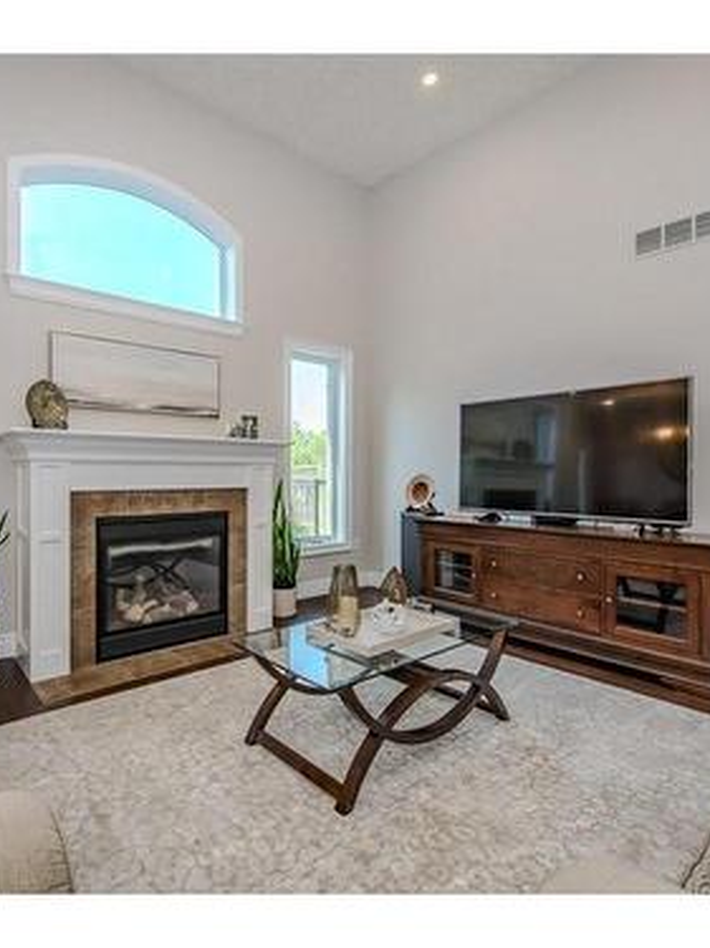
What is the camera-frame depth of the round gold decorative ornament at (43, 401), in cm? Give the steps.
Edges: (46, 379), (46, 429)
True size across the line of sight ~ 30.0 cm
Size in the image = 429 - 379 = 50 px
Focal length ~ 520 px
Distance from the camera = focal length * true size / size in the image = 520 * 30.0 / 50 = 312.0 cm
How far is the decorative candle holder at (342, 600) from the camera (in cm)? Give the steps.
Edges: (345, 563), (344, 635)
True size across the line of sight ~ 30.6 cm
Size in the image = sqrt((345 - 344)**2 + (635 - 563)**2) = 72 px
Distance from the camera = focal length * true size / size in the image = 520 * 30.6 / 72 = 221.0 cm
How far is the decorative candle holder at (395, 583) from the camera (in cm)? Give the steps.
Edges: (393, 566), (393, 604)
True size across the line of sight ~ 17.7 cm
Size in the image = 604 - 566 = 38 px
Distance from the camera = focal length * true size / size in the image = 520 * 17.7 / 38 = 242.2 cm
